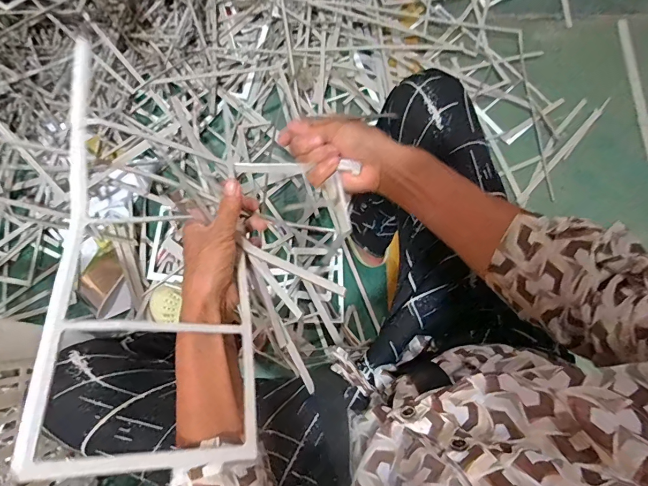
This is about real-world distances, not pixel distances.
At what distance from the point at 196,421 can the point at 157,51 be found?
0.92 metres

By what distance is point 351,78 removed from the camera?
96.3 cm

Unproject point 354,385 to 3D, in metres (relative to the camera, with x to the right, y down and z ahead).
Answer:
(0.032, 0.156, 0.430)

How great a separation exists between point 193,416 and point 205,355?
0.05 metres

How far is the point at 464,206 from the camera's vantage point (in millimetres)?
374

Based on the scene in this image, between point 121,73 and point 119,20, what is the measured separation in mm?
130

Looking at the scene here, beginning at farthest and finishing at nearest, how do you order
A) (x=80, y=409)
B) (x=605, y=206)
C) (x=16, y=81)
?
(x=605, y=206), (x=16, y=81), (x=80, y=409)

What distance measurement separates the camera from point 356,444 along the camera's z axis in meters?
0.38

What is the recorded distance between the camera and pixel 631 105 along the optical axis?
1.01 metres

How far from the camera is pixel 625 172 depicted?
3.242ft

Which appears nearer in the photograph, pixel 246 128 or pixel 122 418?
pixel 122 418

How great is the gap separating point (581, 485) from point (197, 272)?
0.964 feet

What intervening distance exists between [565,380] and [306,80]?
857 mm

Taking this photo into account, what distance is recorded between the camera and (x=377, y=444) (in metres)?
0.33

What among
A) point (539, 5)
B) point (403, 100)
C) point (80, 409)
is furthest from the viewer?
point (539, 5)

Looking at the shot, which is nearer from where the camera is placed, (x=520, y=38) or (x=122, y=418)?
(x=122, y=418)

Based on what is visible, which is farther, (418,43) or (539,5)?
(539,5)

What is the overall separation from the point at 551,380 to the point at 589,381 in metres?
0.03

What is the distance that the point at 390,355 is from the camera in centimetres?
44.6

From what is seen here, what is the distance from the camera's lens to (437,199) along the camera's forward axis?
0.38m

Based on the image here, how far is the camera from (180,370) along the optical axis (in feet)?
1.04

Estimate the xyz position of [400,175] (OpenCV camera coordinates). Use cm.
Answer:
(7.3, -6.5, 38.2)

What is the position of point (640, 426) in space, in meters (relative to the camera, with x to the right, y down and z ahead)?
(0.167, 0.097, 0.214)
